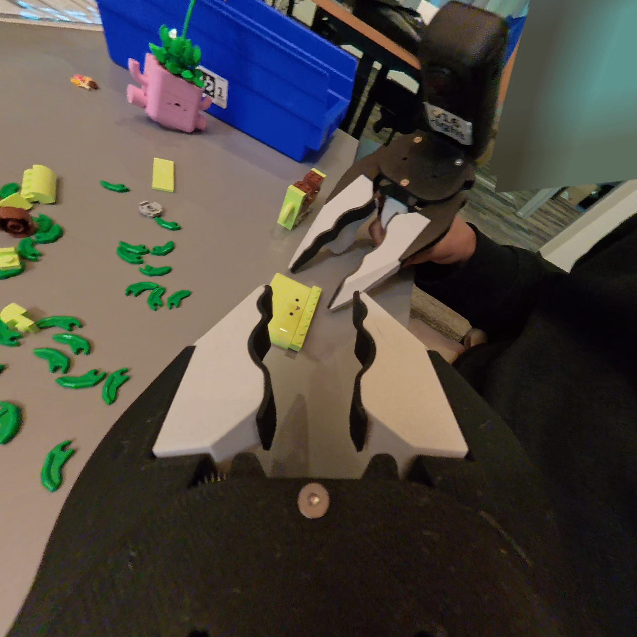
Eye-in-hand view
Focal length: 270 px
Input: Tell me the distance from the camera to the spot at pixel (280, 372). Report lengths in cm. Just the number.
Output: 18.2
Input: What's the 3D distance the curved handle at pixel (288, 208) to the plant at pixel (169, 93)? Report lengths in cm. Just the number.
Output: 17.5
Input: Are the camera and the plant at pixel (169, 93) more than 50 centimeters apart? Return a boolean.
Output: False
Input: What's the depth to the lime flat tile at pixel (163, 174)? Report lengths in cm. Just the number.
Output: 24.8
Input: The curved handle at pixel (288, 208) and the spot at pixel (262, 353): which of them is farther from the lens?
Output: curved handle at pixel (288, 208)
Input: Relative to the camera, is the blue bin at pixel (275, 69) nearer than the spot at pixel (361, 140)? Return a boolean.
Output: True
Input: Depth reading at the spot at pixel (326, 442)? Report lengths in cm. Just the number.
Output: 16.6
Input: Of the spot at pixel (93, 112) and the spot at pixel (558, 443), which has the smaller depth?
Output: spot at pixel (558, 443)
